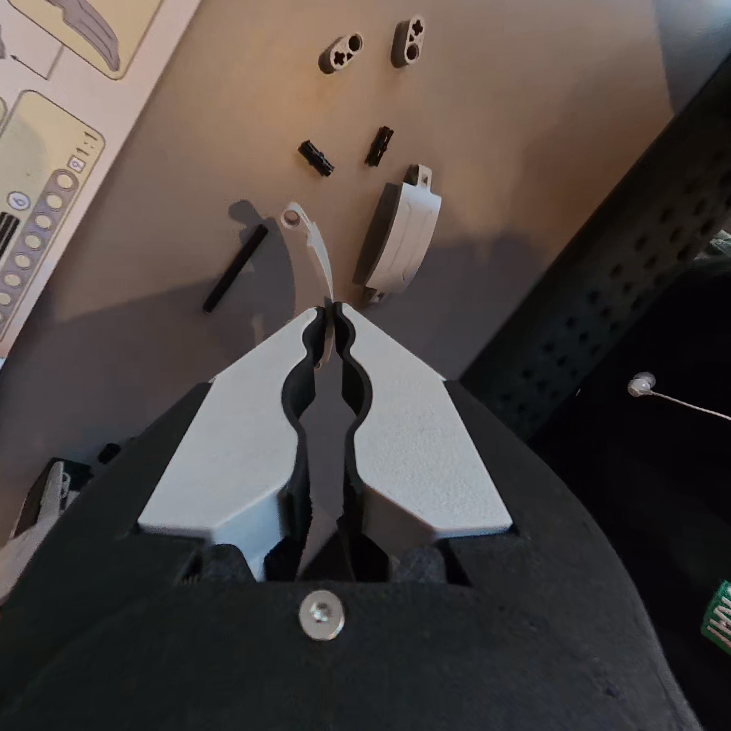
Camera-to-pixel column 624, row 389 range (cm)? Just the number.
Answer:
30.2
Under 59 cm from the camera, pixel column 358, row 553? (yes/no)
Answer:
yes
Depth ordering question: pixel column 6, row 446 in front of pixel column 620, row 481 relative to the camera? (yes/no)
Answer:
yes
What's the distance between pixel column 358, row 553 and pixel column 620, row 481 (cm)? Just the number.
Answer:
19.0
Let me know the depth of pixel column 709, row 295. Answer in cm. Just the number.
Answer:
29.2
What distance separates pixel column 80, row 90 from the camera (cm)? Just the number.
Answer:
11.6
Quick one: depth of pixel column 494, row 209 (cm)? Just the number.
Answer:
21.9
